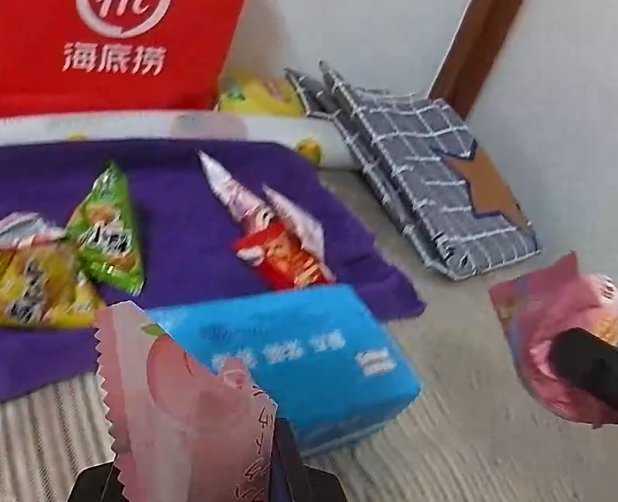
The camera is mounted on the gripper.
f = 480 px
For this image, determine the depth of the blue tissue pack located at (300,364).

~231 millimetres

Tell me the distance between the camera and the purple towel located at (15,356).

~197 millimetres

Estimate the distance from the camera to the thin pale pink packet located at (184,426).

~94 millimetres

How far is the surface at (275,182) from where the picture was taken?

~459 millimetres

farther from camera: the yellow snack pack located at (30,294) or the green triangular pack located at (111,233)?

the green triangular pack

